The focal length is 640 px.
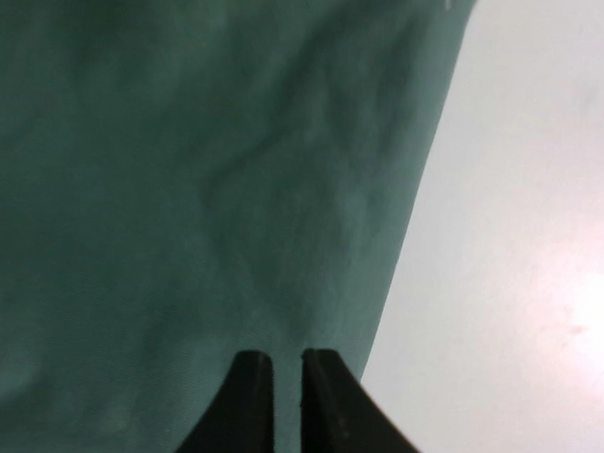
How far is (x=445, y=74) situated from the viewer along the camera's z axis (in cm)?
22.1

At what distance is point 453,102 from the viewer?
0.23 metres

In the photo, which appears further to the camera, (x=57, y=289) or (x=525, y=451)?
(x=525, y=451)

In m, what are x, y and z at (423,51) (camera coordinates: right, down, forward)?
(0.040, -0.058, 0.218)

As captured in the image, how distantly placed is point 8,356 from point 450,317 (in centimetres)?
14.7

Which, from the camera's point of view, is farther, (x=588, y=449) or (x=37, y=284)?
(x=588, y=449)

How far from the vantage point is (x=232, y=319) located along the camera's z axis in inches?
8.55

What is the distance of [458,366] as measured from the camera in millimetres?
228

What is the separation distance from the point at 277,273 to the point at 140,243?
47 mm

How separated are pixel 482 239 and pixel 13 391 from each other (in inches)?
6.47

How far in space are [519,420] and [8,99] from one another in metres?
0.20

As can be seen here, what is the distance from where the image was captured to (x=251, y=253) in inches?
8.47

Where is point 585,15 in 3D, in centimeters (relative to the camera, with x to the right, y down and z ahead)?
(9.8, -7.3, 23.1)

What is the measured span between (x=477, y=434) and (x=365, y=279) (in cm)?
6.8

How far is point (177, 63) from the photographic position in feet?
0.67

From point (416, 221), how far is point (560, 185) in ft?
0.17

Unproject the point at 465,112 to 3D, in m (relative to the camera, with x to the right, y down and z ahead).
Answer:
(0.056, -0.039, 0.226)

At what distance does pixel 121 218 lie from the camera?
0.20 m

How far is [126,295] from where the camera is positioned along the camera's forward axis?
208 millimetres

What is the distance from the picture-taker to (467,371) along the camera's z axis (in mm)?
229
